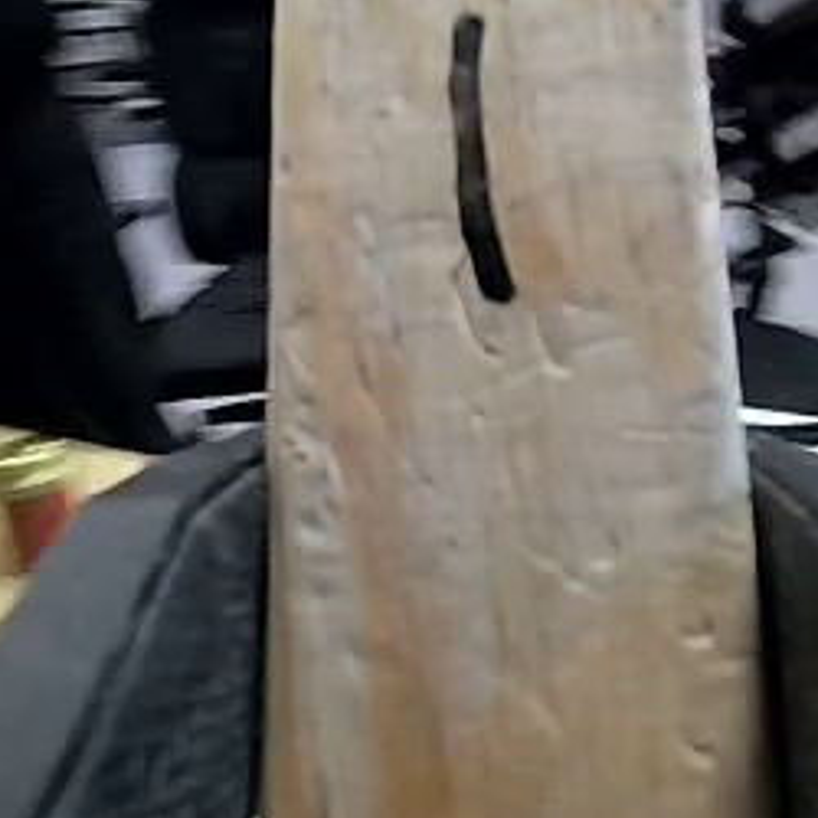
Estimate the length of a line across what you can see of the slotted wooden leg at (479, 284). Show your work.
Actual span ≈ 3.8 cm
Edges: (273, 284), (724, 284)
Apparent span = 724 - 273 = 451 px
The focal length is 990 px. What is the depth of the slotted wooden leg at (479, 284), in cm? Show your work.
Distance = focal length * actual span / apparent span = 990 * 3.8 / 451 = 8.3 cm
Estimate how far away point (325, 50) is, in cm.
8.7
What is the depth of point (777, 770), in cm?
7.4
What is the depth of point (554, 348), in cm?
8.0
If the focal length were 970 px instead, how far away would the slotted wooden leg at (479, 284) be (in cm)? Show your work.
Distance = focal length * actual span / apparent span = 970 * 3.8 / 451 = 8.2 cm
